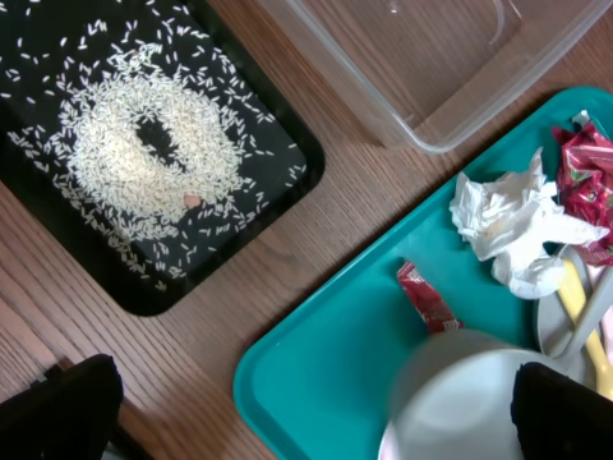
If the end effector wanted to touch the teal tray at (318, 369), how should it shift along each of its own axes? Right by 1 mm, down by 192 mm and forward by 197 mm.
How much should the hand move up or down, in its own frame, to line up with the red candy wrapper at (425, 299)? Down by 131 mm.
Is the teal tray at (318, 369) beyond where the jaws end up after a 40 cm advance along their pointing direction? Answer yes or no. No.
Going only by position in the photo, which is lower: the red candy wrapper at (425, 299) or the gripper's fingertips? The gripper's fingertips.
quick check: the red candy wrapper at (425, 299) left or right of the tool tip Right.
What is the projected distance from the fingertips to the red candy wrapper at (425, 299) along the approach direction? 214 mm.
